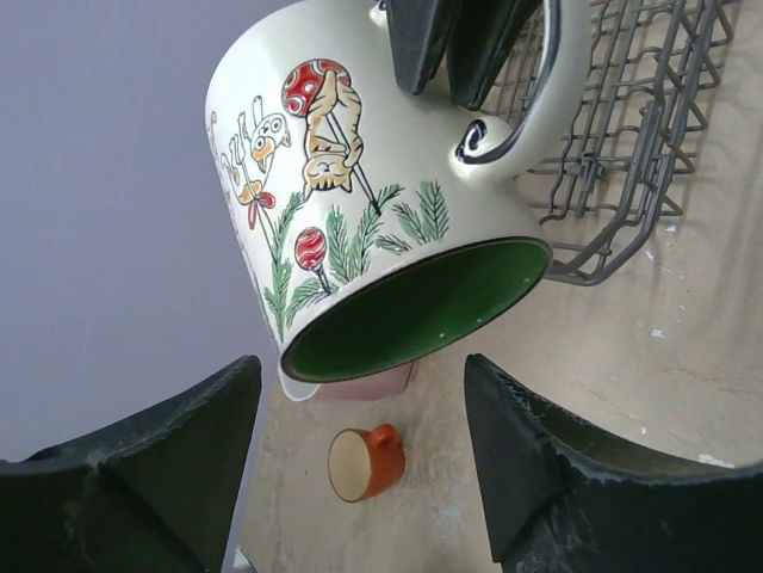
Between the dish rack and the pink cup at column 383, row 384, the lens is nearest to the dish rack.
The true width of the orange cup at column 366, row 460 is 76 mm.
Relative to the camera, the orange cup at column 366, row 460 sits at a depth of 409 mm.
